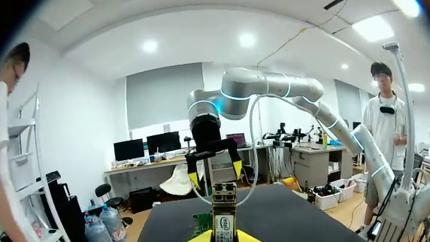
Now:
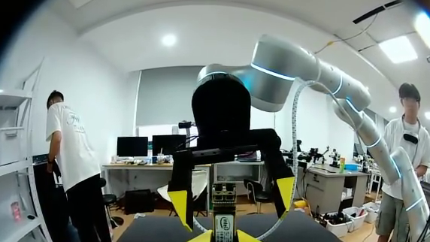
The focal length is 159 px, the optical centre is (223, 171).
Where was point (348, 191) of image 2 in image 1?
[334, 165]
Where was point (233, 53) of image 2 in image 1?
[212, 49]
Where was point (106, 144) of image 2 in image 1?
[104, 152]
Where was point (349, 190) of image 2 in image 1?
[336, 164]
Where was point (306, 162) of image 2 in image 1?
[291, 142]
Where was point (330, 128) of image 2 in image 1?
hidden
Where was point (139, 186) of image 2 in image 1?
[140, 185]
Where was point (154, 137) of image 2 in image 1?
[148, 138]
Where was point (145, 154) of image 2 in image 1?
[142, 155]
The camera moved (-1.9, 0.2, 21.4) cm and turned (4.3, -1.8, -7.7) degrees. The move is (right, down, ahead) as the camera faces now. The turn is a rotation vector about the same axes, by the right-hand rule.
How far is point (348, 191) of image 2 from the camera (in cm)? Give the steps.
Match in image 1: (334, 165)
Lens distortion: too large to triangulate
Estimated depth ≈ 174.5 cm
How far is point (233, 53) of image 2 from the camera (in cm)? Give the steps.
Match in image 1: (212, 49)
Lens distortion: too large to triangulate
Estimated depth ≈ 212.0 cm
